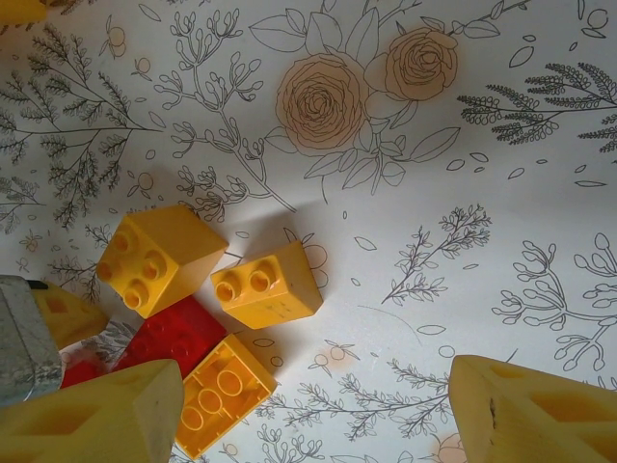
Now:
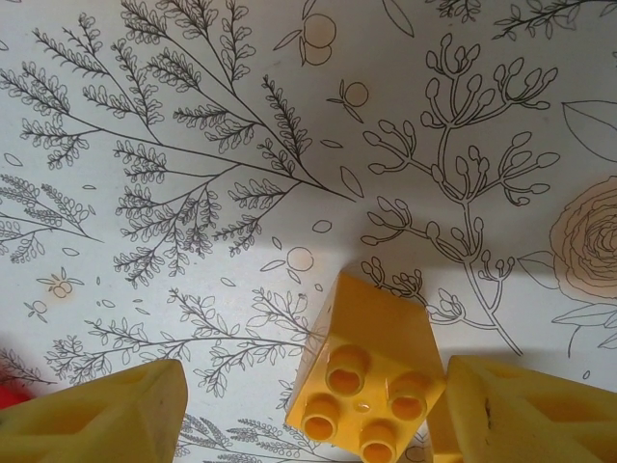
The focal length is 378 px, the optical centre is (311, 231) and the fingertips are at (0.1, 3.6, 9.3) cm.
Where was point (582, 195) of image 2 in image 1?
[284, 80]
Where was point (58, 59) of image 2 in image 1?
[6, 99]
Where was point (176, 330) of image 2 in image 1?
[94, 255]
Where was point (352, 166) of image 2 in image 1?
[154, 109]
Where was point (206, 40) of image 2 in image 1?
[68, 62]
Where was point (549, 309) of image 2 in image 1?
[298, 169]
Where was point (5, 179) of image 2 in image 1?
out of view
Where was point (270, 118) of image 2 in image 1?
[107, 95]
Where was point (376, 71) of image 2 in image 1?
[149, 48]
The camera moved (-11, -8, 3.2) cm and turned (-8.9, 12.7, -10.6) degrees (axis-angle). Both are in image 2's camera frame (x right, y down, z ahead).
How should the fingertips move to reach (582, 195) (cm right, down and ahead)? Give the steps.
Same point in image 1: (284, 80)
Lens distortion: small
Corrected for the turn = (284, 80) rotated by (8.9, -12.7, 10.6) degrees = (230, -11)
Parallax in x = 230 − 582 = -352 px
Pixels from centre = 230 − 311 = -81 px
Depth = (focal length × move right − pixels from centre × move ahead) / parallax = (378 × (-11) − (-81) × 3.2) / (-352) = (-4158 − (-259.2)) / (-352) = -3898.8 / (-352) = 11.1 cm
Right of the camera = (x − centre x) × depth / focal length = (582 − 311) × 11.1 / 378 = 8.0 cm
Down from the camera = (y − centre y) × depth / focal length = (195 − 231) × 11.1 / 378 = -1.1 cm
From the fingertips = (right, down, depth) − fingertips = (8.0, -1.1, 11.1) − (0.1, 3.6, 9.3) = (7.9, -4.7, 1.8) cm
Would closing now pinch that exact spot? no
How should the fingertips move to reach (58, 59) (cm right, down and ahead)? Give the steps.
Same point in image 1: (6, 99)
Lens distortion: small
Corrected for the turn = (6, 99) rotated by (8.9, -12.7, 10.6) degrees = (-159, -103)
Parallax in x = -159 − 58 = -217 px
Pixels from centre = -159 − 311 = -470 px
Depth = (focal length × move right − pixels from centre × move ahead) / parallax = (378 × (-11) − (-470) × 3.2) / (-217) = (-4158 − (-1504)) / (-217) = -2654 / (-217) = 12.2 cm
Right of the camera ≈ -8.3 cm
Down from the camera ≈ -5.7 cm
From the fingertips = (right, down, depth) − fingertips = (-8.3, -5.7, 12.2) − (0.1, 3.6, 9.3) = (-8.4, -9.3, 2.9) cm
Would closing now pinch that exact spot? no
